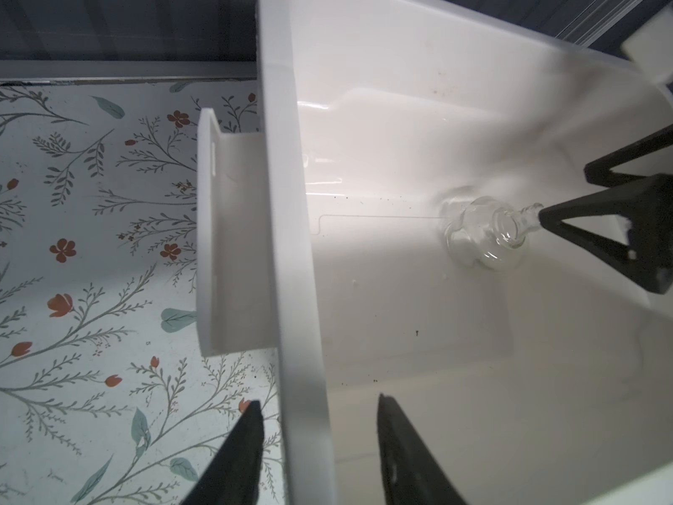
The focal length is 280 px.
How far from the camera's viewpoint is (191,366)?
0.22 meters

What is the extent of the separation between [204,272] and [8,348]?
202 millimetres

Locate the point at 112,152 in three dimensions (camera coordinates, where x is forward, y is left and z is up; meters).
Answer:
(0.237, 0.198, 0.082)

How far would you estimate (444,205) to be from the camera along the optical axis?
0.34 meters

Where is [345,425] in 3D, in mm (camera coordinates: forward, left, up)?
(247, -7, -140)

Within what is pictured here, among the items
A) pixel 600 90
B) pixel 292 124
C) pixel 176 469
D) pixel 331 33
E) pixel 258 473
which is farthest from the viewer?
pixel 600 90

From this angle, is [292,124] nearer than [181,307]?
Yes

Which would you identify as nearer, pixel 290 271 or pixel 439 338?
pixel 290 271

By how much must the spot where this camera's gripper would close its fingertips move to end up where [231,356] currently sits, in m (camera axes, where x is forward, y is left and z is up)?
(0.136, 0.081, -0.030)

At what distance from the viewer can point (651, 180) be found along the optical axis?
0.547 ft

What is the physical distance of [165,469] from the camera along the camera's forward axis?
0.638ft

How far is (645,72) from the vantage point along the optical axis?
153 mm

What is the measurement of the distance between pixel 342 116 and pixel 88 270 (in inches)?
8.80

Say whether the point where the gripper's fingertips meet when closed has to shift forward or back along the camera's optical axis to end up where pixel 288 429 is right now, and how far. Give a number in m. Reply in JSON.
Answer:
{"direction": "back", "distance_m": 0.018}

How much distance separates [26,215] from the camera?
0.20m

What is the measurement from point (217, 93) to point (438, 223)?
279 mm

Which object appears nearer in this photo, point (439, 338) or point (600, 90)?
point (600, 90)

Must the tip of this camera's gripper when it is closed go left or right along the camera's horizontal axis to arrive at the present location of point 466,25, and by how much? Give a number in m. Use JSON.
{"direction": "right", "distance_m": 0.079}

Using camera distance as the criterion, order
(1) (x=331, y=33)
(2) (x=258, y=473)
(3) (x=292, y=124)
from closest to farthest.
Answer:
(2) (x=258, y=473)
(3) (x=292, y=124)
(1) (x=331, y=33)

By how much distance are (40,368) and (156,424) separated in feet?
0.28

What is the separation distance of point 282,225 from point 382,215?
9.28 inches

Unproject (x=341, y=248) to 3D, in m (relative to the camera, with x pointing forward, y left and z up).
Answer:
(0.287, -0.004, 0.003)

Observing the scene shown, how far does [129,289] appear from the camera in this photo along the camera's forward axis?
0.22 meters

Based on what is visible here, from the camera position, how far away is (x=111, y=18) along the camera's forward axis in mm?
250

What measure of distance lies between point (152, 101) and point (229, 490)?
0.32m

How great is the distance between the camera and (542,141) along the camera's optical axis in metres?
0.27

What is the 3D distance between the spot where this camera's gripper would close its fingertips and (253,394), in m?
0.16
